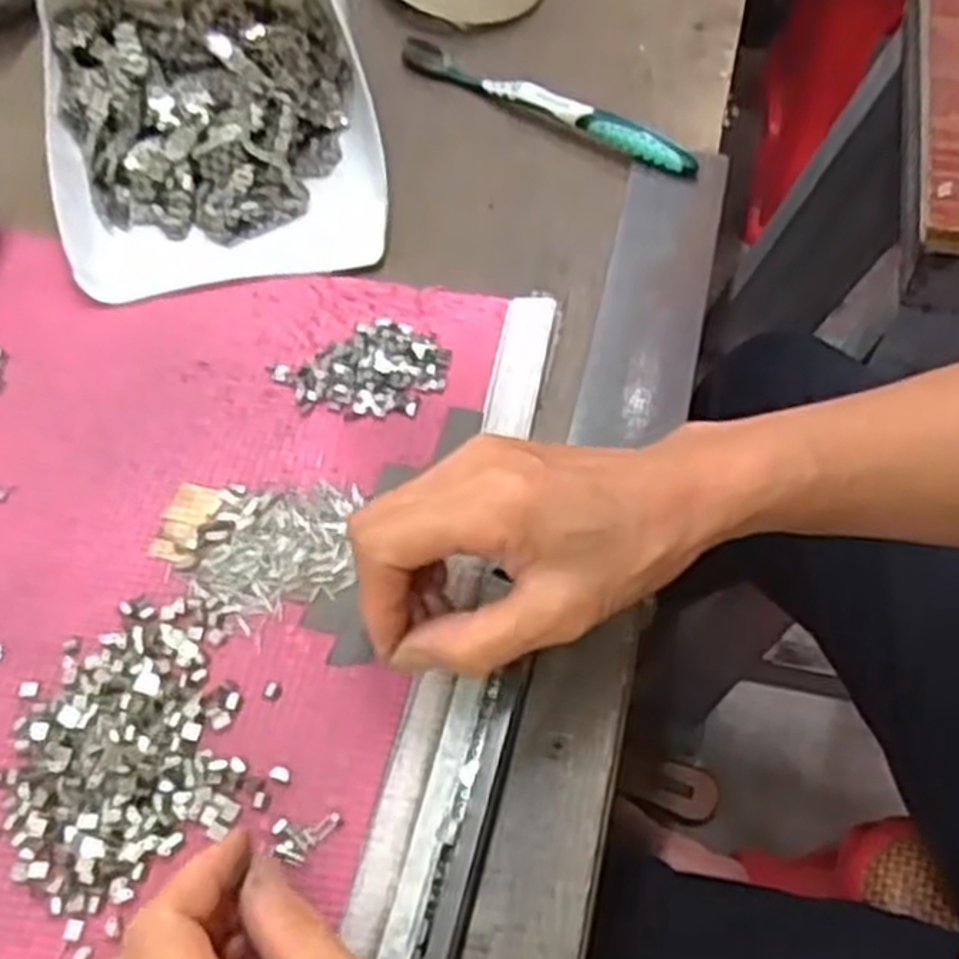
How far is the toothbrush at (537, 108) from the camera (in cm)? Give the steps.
Opposite edges: (402, 46), (698, 170)
True size across the line of sight: about 17.2 cm
Apparent size = sqrt((698 - 402)^2 + (170 - 46)^2) = 321 px
Focal length: about 1030 px
Depth = focal length * true size / apparent size = 1030 * 17.2 / 321 = 55.2 cm
